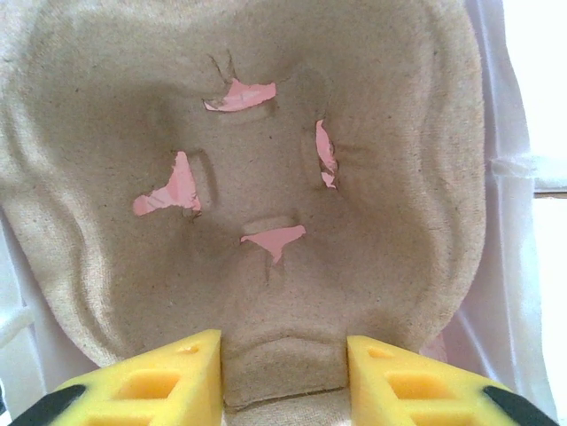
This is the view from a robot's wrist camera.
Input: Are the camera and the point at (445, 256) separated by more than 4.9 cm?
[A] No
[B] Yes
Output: B
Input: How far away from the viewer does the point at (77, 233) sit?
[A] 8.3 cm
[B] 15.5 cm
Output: A
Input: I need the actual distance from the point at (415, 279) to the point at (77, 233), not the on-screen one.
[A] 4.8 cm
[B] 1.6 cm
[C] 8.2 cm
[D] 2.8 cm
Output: C
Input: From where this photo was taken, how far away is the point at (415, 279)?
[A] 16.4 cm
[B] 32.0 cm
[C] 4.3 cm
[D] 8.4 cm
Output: D
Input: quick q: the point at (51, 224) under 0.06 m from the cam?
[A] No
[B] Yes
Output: A
